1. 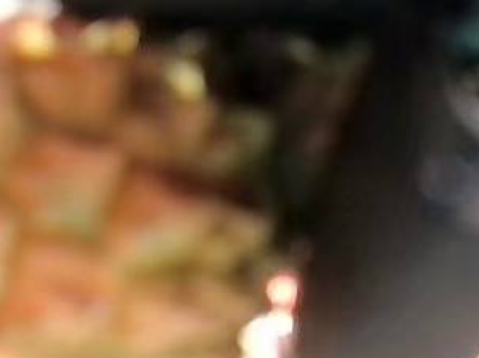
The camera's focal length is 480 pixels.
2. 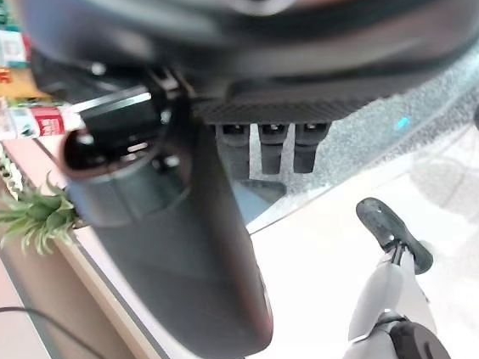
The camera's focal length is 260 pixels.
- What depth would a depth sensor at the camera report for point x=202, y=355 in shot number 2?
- 7.1cm.
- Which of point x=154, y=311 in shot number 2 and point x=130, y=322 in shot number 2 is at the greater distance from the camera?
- I think point x=130, y=322 in shot number 2.
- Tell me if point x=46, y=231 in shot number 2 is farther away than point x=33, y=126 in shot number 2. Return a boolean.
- False
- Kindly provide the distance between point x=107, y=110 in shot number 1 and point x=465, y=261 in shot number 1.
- It comes to 5.2cm.
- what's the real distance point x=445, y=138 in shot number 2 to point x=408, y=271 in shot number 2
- 25.2cm or so.
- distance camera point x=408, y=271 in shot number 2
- 40.5cm or so.
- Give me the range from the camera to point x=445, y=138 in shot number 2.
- Roughly 46.1cm from the viewpoint.
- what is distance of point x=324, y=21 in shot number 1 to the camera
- It's about 6.7cm away.
